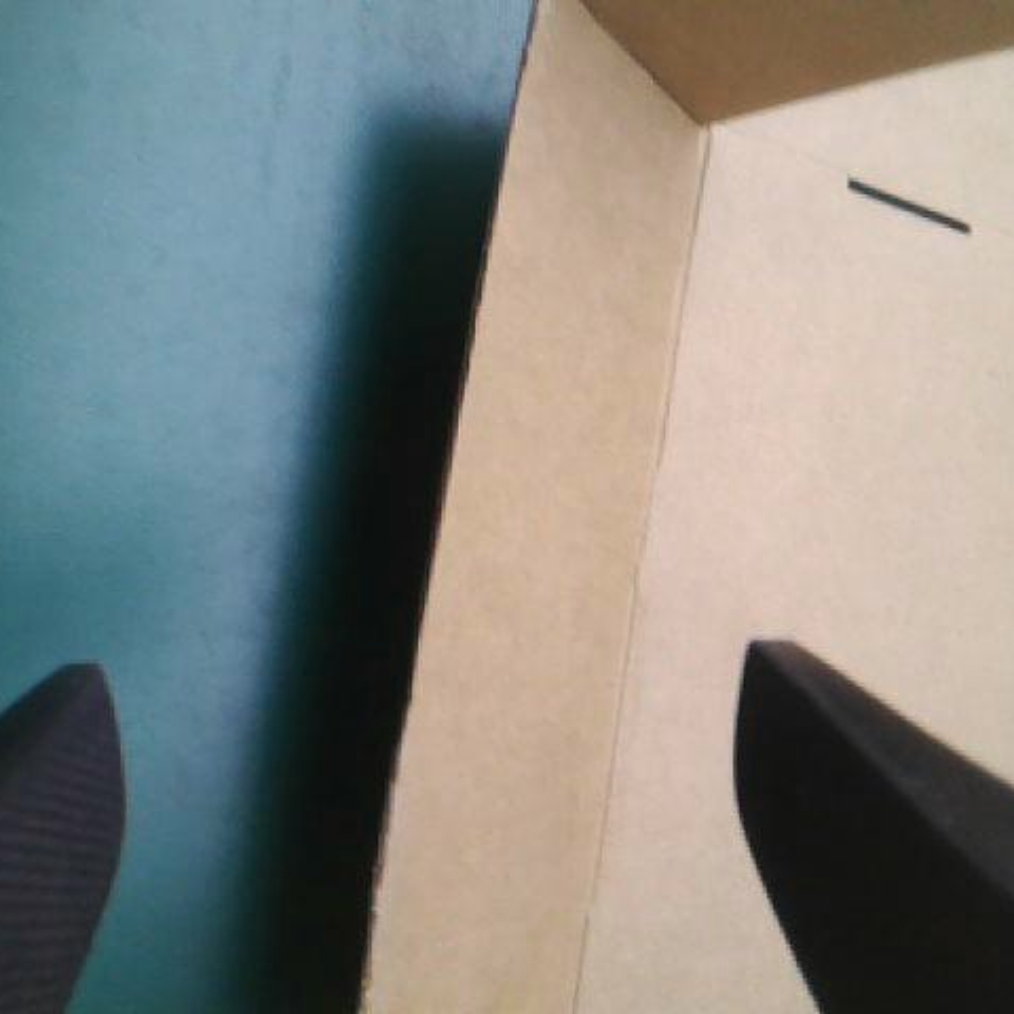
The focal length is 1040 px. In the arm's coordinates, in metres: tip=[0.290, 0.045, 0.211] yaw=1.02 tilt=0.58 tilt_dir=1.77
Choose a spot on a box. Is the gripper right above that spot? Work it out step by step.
Box: at (778, 400)
Where the gripper would land: (165, 607)
Gap right in the picture ≈ 0.192 m
Gap up in the picture ≈ 0.050 m
Picture right, in the arm's axes = (cos(yaw), sin(yaw)) = (cos(1.02), sin(1.02)) = (0.523, 0.852)
Picture up, in the arm's axes = (-sin(yaw), cos(yaw)) = (-0.852, 0.523)
Move = gap right · picture right + gap up · picture up = 0.192 · (0.523, 0.852) + 0.050 · (-0.852, 0.523) = (0.058, 0.190) m
Goal = tip + move = (0.290, 0.045) + (0.058, 0.190) = (0.348, 0.235) m
Length of the move = √(0.058² + 0.190²) = 0.199 m
Lined up (within 0.02 m)? 0.199 ≥ 0.02, so no
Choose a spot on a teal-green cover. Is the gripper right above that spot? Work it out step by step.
Teal-green cover: at (113, 273)
Where the gripper would land: (165, 607)
Gap right in the picture ≈ -0.010 m
Gap up in the picture ≈ 0.079 m
Picture right, in the arm's axes = (cos(yaw), sin(yaw)) = (cos(1.02), sin(1.02)) = (0.523, 0.852)
Picture up, in the arm's axes = (-sin(yaw), cos(yaw)) = (-0.852, 0.523)
Move = gap right · picture right + gap up · picture up = -0.010 · (0.523, 0.852) + 0.079 · (-0.852, 0.523) = (-0.073, 0.033) m
Goal = tip + move = (0.290, 0.045) + (-0.073, 0.033) = (0.217, 0.078) m
Length of the move = √((-0.073)² + 0.033²) = 0.080 m
Lined up (within 0.02 m)? 0.080 ≥ 0.02, so no
